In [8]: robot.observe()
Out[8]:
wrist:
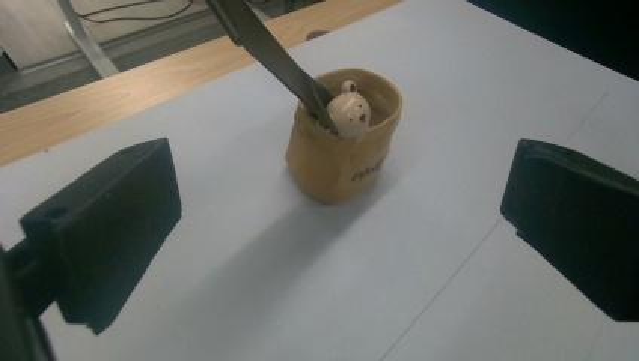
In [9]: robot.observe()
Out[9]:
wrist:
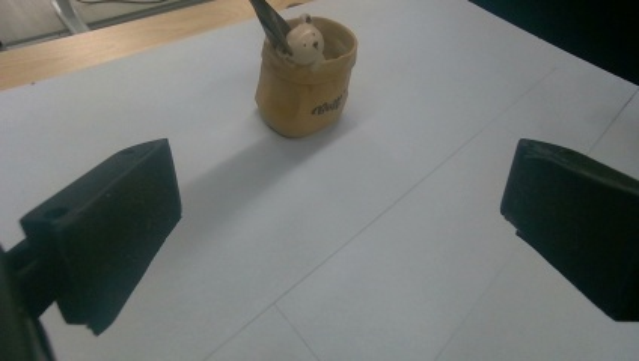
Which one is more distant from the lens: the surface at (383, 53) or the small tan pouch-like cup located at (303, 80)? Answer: The surface at (383, 53)
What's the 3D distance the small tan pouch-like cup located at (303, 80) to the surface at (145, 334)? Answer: Approximately 19.9 cm
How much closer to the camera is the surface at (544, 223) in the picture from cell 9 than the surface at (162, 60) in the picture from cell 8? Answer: 32.3 cm
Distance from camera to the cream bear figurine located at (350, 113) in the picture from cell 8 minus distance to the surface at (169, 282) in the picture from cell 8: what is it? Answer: Approximately -3.0 cm
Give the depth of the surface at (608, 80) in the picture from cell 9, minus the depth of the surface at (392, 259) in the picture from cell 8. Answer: 20.1 cm
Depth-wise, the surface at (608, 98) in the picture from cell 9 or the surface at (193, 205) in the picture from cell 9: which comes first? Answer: The surface at (193, 205) in the picture from cell 9
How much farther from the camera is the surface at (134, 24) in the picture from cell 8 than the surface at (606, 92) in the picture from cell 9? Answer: 109.8 cm
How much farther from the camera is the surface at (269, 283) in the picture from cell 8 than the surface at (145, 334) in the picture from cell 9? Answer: 3.6 cm
